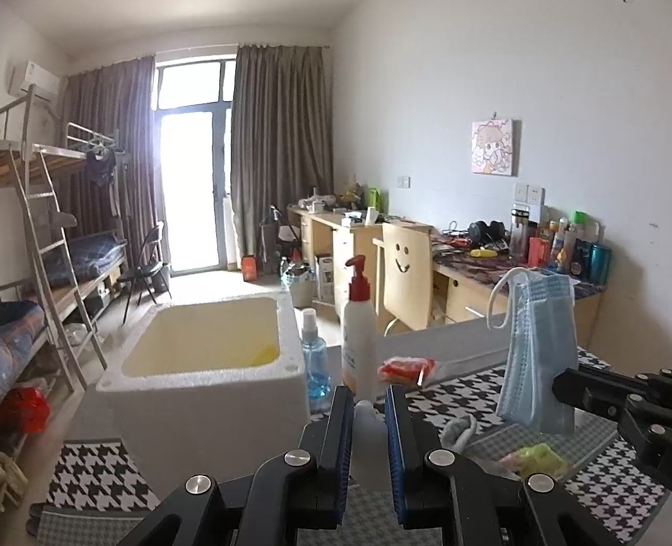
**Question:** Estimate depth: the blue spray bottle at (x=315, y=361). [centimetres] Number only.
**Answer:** 41.8

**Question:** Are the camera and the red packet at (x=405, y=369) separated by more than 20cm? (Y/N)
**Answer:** Y

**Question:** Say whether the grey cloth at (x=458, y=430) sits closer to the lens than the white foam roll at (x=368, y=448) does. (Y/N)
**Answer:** N

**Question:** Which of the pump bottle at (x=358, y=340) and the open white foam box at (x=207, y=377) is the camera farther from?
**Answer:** pump bottle

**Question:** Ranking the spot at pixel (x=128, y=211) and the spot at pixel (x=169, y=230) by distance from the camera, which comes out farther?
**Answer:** spot at pixel (x=169, y=230)

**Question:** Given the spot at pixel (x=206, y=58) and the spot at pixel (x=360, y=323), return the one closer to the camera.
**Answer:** spot at pixel (x=360, y=323)

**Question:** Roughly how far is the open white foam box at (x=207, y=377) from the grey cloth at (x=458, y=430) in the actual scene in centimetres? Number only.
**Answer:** 28.4

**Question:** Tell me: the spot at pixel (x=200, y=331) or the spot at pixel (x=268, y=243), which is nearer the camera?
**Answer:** spot at pixel (x=200, y=331)

